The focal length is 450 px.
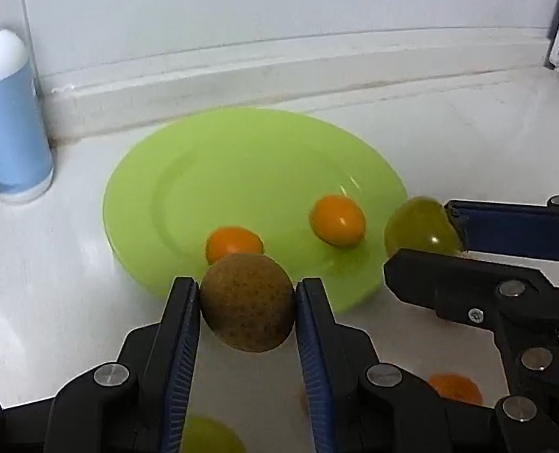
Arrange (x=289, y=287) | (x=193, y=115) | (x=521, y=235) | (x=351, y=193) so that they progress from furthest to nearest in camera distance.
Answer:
(x=193, y=115) → (x=351, y=193) → (x=521, y=235) → (x=289, y=287)

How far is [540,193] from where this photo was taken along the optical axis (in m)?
0.381

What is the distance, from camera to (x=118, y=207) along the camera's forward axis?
0.300m

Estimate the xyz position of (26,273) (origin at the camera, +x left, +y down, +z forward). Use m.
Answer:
(0.171, 0.036, 0.274)

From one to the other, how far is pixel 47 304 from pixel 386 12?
43.5 centimetres

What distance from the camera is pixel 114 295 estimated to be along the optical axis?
0.273 meters

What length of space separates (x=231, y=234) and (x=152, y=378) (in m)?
0.195

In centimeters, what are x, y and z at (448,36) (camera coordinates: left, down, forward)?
(-21.8, -23.2, 50.5)

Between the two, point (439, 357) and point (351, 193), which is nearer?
point (439, 357)

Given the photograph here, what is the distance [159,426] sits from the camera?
2.85 inches

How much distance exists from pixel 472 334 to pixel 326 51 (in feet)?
1.036

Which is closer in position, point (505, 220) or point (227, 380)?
point (505, 220)

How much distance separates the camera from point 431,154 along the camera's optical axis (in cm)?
40.9

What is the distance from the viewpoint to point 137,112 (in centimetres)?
39.4

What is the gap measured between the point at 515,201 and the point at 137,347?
0.372 metres

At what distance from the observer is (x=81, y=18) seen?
1.058 feet

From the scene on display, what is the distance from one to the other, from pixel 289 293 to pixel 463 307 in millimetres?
49

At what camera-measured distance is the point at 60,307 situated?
0.855ft

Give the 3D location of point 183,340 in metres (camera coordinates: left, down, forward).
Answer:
(0.020, 0.025, 0.095)

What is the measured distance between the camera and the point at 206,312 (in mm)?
117

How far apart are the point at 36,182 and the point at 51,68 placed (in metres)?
0.108

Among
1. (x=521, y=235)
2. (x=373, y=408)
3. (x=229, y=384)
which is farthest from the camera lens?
(x=229, y=384)
